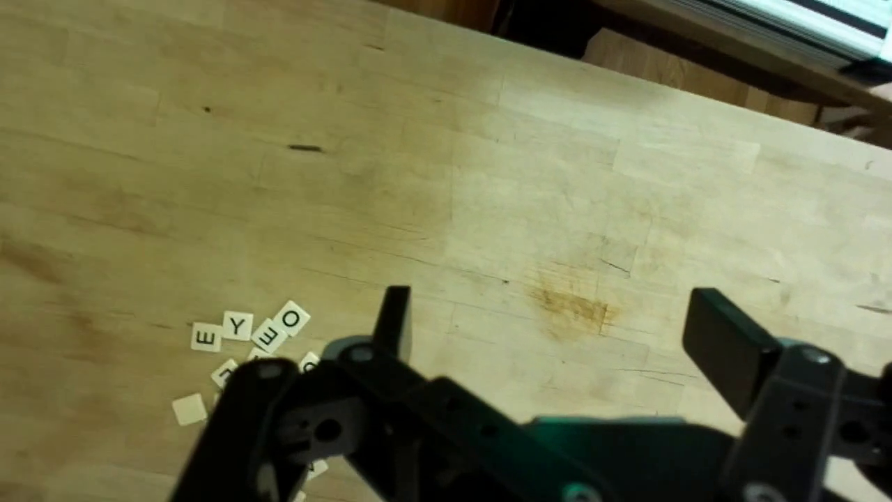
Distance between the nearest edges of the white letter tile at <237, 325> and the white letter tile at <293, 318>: 1.5cm
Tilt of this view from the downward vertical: 6 deg
